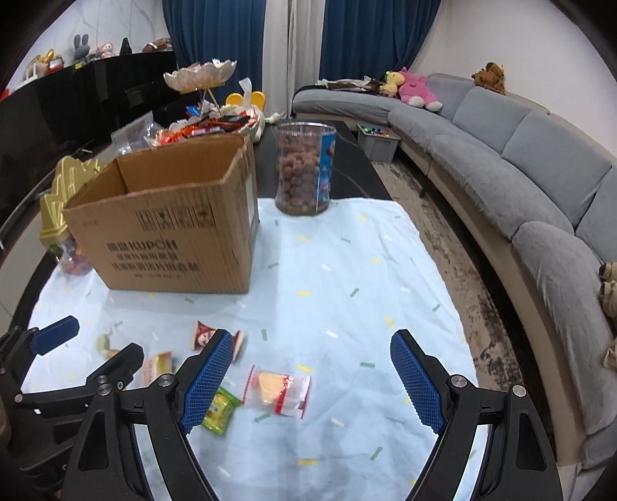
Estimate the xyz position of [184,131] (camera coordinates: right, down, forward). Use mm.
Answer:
(-284, -298, 412)

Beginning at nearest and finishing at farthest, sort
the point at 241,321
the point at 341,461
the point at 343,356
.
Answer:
the point at 341,461
the point at 343,356
the point at 241,321

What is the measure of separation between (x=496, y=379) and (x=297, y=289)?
776mm

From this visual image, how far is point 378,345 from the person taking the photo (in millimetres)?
240

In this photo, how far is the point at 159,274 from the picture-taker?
24.0 centimetres

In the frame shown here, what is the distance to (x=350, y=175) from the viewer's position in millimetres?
517

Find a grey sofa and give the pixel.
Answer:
[521,162]

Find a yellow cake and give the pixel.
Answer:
(275,391)

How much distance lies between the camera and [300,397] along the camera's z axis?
0.648ft

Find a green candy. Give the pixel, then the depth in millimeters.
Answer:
(220, 411), 173 millimeters

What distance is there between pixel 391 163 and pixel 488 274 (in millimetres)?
1073

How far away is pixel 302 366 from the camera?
222 millimetres

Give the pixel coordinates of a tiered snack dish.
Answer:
[201,77]

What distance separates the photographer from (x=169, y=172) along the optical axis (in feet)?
0.94

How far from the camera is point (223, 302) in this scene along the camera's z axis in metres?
0.27

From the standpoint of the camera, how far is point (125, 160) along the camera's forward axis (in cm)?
25.5

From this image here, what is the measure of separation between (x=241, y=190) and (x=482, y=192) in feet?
2.75

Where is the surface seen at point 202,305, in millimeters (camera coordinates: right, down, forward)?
(-133, 48, 264)

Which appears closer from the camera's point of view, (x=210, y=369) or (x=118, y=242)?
(x=210, y=369)

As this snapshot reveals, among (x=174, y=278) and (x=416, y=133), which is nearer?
(x=174, y=278)

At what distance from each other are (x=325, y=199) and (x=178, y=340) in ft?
1.00
